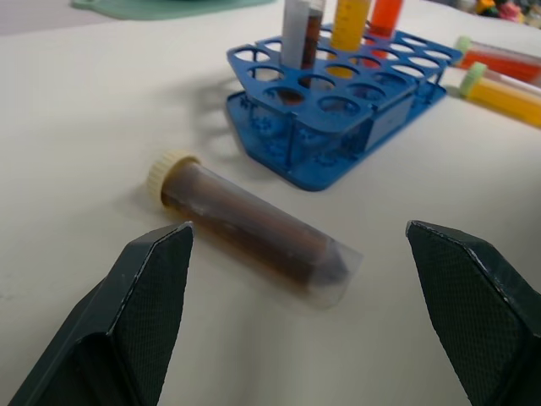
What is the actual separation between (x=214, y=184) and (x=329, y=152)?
0.347ft

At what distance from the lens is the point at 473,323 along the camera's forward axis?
69 millimetres

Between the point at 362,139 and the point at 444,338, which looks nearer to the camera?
the point at 444,338

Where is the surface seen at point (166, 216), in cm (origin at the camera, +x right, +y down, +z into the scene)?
(-6.2, 0.7, 19.5)

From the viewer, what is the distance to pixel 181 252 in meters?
0.091

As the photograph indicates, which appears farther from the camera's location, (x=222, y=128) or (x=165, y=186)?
(x=222, y=128)

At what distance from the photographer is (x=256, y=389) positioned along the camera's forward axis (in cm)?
12.7

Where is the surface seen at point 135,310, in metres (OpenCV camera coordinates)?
(-0.026, 0.020, 0.063)

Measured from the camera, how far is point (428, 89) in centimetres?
35.6

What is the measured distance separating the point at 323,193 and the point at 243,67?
11.6 cm

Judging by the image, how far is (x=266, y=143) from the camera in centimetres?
25.0

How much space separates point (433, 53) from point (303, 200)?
23.9 cm

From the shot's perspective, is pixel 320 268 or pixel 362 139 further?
pixel 362 139

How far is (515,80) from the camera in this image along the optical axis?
0.340 metres

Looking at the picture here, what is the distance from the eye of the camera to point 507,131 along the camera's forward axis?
0.326 m

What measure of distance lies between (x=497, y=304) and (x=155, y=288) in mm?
69

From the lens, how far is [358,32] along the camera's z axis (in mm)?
298
